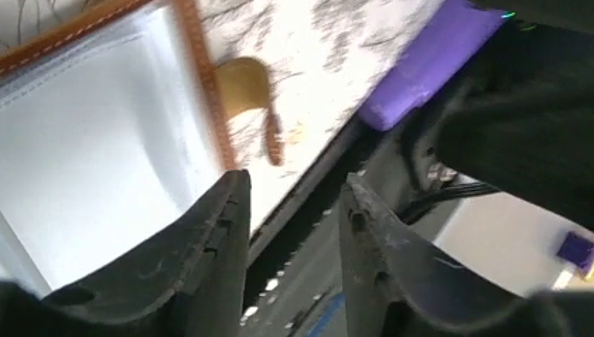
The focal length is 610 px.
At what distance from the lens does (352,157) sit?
0.289 meters

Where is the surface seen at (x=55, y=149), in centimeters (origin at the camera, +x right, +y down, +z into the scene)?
(-6.4, -0.5, 16.1)

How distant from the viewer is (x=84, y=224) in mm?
184

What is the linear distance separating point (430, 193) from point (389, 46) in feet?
0.350

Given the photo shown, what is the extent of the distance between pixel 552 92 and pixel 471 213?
1.112 feet

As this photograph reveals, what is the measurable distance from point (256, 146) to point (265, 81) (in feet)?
0.100

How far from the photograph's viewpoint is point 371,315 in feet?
0.276

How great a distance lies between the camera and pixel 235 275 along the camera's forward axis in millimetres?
116

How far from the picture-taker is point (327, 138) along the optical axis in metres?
0.263

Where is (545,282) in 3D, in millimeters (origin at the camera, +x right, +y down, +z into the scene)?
(273, 124, 680)

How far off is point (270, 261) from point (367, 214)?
16.5 centimetres

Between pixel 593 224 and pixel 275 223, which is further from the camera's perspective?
pixel 275 223

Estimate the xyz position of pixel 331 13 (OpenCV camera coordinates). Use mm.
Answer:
(13, -60, 229)

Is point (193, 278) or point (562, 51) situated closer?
point (193, 278)

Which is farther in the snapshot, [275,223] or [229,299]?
[275,223]

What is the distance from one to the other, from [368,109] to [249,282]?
9.3cm

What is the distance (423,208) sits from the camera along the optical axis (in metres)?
0.350

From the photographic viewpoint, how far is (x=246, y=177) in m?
0.141

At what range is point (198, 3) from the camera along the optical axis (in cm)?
18.1

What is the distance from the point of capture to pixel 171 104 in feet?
0.620

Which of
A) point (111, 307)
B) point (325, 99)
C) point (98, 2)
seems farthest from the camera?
point (325, 99)

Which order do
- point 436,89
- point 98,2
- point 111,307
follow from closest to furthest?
1. point 111,307
2. point 98,2
3. point 436,89

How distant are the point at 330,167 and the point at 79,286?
204 millimetres
